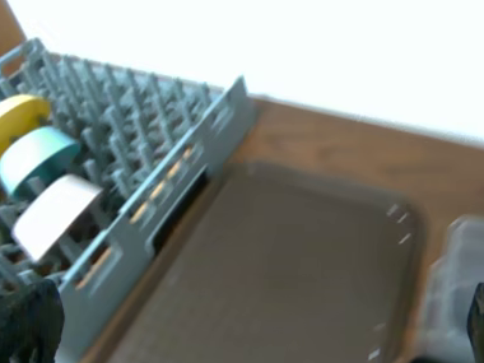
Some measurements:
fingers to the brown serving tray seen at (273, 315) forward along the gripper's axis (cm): 29
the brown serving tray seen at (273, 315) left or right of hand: right
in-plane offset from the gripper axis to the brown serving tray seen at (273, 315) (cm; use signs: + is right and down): 1, 28
